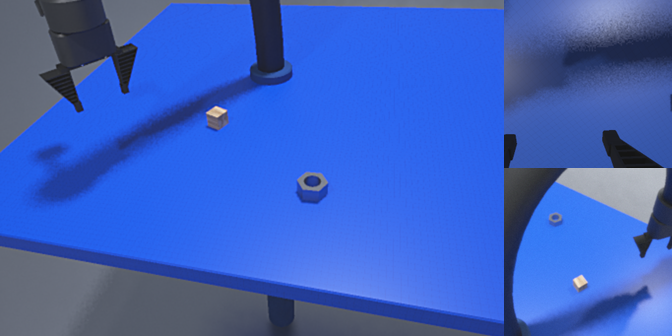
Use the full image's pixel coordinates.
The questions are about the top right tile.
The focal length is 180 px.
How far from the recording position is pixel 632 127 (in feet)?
0.908

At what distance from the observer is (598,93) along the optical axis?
0.248m

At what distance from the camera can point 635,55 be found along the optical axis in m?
0.238

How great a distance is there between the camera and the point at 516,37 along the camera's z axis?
0.201 m

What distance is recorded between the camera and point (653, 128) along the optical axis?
283mm

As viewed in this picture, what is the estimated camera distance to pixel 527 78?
22.1 cm
